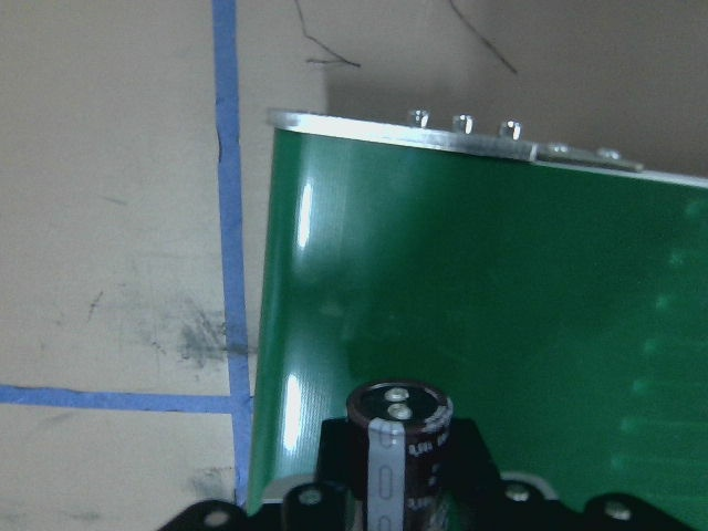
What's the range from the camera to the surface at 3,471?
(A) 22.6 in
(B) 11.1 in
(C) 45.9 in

B

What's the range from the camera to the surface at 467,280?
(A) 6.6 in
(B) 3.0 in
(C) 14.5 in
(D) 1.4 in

A

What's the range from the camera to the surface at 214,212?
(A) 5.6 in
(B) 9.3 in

B

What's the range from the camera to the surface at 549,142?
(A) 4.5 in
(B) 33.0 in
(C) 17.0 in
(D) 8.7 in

D

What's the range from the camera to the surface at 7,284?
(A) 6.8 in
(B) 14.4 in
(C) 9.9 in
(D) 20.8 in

C

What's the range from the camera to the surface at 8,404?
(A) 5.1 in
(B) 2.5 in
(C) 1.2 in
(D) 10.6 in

D

